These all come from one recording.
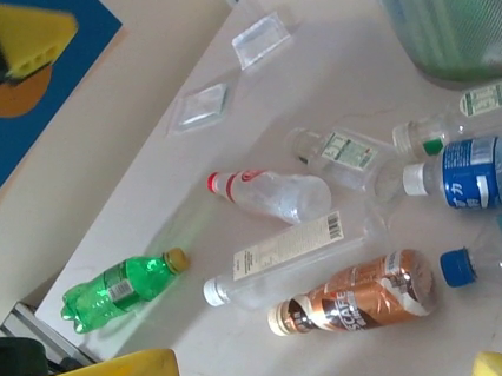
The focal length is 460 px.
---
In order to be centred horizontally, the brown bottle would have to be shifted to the left.
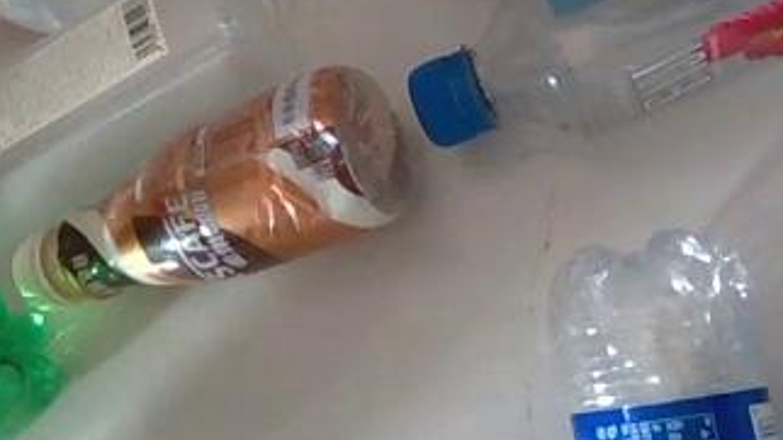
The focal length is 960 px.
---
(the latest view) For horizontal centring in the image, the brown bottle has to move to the right.
